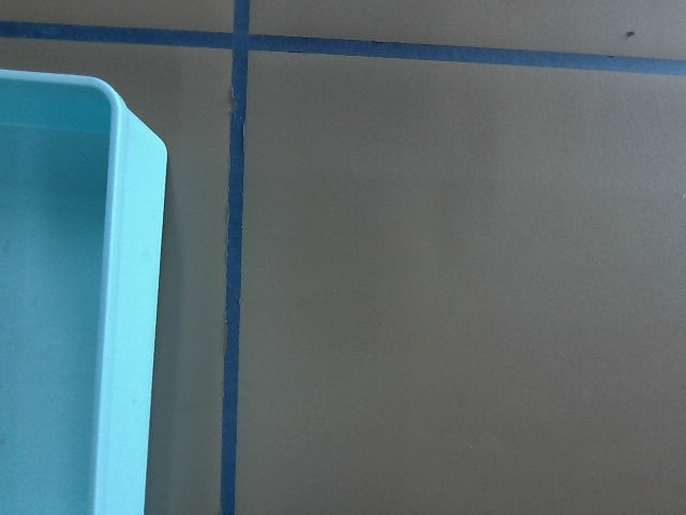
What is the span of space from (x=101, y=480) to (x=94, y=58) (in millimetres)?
257

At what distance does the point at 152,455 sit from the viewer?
0.340 m

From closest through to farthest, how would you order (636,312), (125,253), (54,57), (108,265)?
1. (108,265)
2. (125,253)
3. (54,57)
4. (636,312)

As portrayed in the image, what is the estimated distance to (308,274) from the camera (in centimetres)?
34.0

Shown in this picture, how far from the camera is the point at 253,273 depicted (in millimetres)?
338

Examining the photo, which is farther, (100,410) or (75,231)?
(75,231)

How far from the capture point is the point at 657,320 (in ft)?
1.164

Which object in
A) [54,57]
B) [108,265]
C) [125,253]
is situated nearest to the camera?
[108,265]

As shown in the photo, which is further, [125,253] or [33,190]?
[33,190]

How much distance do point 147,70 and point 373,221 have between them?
18.0cm

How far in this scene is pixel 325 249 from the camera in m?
0.340

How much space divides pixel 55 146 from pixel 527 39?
1.064 feet

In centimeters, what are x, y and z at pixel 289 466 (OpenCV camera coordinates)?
(-3.8, 14.7, 34.6)

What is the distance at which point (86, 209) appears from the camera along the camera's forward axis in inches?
12.88

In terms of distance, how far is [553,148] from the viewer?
344 mm

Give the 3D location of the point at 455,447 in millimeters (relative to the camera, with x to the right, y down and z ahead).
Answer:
(79, 136, 352)

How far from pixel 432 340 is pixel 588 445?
13.9 centimetres

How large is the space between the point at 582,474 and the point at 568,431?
0.034 metres

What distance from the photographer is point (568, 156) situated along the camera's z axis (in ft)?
1.131

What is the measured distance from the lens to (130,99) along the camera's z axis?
12.89 inches

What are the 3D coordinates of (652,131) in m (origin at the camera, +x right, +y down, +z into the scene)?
(0.216, -0.087, 0.347)

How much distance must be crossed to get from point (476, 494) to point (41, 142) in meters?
0.383

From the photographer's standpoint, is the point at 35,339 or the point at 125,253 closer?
the point at 125,253
